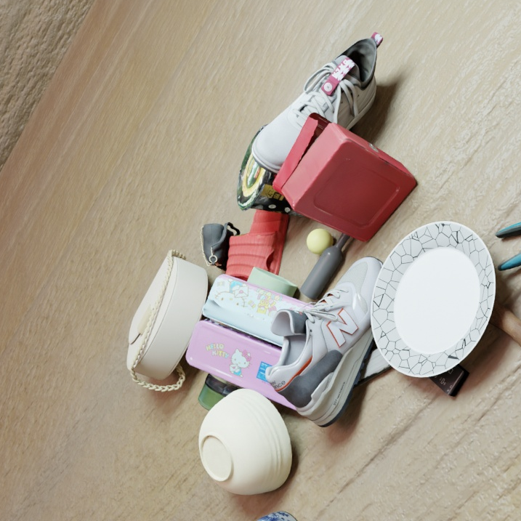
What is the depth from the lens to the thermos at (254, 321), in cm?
103.8
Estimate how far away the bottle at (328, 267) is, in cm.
99.3
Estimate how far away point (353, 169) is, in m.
0.869
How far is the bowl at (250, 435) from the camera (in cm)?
93.3
